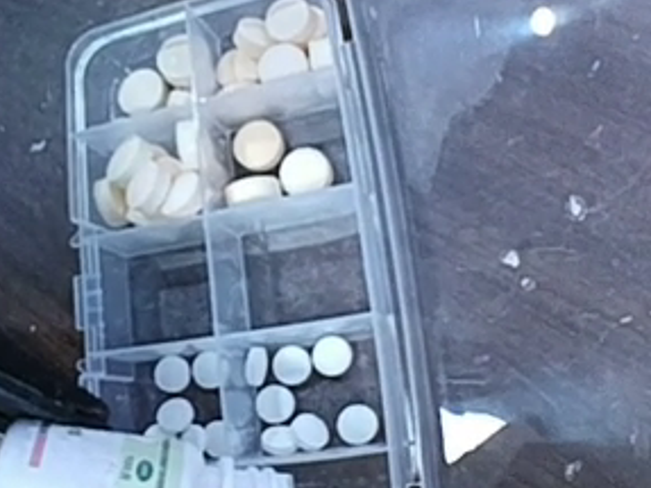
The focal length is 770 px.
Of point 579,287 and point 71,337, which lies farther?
point 71,337

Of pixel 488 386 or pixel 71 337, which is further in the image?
pixel 71 337

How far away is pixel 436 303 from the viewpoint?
0.519 feet

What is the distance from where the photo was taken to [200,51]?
17.1cm

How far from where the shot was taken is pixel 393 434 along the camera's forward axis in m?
0.140

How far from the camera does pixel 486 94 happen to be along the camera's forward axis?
0.537 feet

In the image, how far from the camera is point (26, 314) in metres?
0.182

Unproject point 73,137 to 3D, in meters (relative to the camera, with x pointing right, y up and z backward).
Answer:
(-0.058, 0.024, -0.170)

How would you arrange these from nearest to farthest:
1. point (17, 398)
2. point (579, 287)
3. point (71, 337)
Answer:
point (17, 398) < point (579, 287) < point (71, 337)

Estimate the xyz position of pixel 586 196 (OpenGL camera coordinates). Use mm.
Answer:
(54, 9, -155)

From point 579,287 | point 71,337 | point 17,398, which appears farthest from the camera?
point 71,337

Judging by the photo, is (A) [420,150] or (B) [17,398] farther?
(A) [420,150]

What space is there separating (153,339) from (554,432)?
89 mm

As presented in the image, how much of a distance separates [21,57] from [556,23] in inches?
5.56

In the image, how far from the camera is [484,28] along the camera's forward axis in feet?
0.545

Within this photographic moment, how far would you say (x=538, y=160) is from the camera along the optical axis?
158 mm

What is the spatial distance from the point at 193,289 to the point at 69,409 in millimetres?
57

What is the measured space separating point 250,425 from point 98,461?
2.04 inches

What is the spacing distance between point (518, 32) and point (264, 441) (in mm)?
103

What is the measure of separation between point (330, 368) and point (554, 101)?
0.242 feet

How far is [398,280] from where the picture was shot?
0.149 m

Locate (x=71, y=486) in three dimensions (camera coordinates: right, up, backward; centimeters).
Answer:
(-3.7, -3.7, -10.8)

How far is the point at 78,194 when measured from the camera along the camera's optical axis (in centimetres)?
16.7
